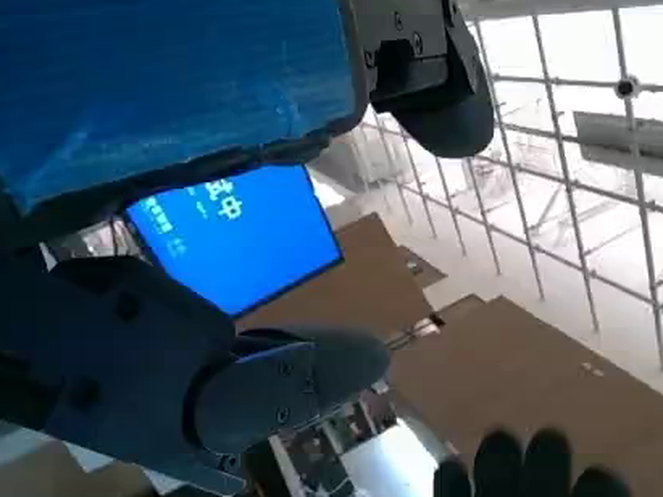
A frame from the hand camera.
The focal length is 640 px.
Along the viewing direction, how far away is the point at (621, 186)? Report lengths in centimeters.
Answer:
352.1 cm
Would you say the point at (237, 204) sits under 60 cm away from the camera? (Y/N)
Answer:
N
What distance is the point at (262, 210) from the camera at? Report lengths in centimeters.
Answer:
134.4 cm
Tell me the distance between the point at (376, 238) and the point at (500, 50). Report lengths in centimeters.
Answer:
148.1 cm
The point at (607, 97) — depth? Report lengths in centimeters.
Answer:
334.5 cm
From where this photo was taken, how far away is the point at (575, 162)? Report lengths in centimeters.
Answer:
382.3 cm
